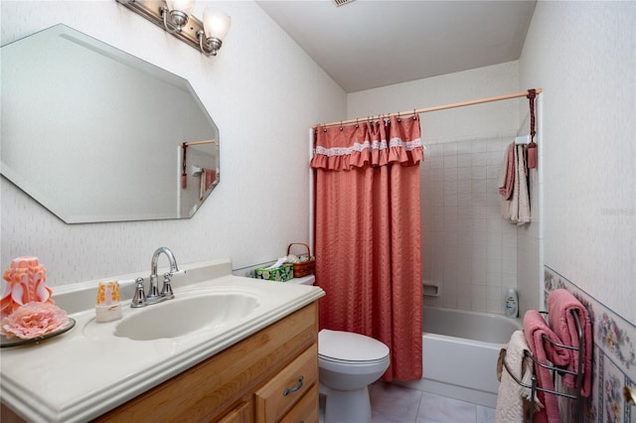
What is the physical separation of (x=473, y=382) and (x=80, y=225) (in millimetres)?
2138

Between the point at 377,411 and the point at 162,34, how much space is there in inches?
86.8

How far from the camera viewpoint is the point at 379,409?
175 centimetres

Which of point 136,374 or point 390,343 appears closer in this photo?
point 136,374

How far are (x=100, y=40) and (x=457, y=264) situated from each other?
8.86 feet

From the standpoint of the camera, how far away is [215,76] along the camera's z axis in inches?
57.9

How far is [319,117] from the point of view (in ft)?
8.04

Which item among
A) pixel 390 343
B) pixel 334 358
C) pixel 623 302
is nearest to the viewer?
pixel 623 302

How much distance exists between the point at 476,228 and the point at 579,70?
1.60m

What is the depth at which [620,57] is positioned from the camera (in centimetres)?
80

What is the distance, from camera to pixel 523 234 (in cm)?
216

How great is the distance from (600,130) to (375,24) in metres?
1.48

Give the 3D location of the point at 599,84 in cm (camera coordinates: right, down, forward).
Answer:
(88, -39, 92)

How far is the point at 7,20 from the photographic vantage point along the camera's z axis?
81cm

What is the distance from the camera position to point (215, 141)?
144 cm

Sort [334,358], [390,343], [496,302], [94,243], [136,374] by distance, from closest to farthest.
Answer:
[136,374]
[94,243]
[334,358]
[390,343]
[496,302]

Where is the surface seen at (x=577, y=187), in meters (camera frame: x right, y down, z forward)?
(0.98, -0.09, 1.11)

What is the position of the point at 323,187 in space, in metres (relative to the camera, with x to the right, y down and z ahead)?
(0.04, -0.18, 2.20)

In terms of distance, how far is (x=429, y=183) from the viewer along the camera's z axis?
8.77 feet

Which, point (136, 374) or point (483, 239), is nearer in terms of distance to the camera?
point (136, 374)

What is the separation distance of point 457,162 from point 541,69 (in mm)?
982

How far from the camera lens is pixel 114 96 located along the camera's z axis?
1067mm

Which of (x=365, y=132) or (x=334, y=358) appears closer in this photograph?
(x=334, y=358)
